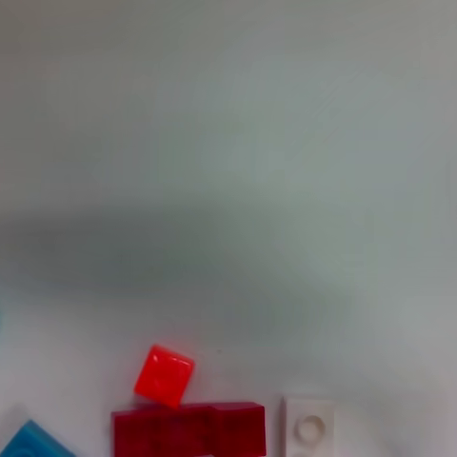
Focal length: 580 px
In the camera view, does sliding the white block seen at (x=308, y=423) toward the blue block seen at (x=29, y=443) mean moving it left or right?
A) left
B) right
A
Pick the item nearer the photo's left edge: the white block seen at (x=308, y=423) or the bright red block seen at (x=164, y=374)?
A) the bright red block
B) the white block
A
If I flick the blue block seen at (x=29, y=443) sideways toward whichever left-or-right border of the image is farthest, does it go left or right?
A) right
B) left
A
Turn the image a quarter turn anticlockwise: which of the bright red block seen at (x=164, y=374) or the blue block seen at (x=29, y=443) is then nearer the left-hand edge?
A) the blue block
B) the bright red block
B
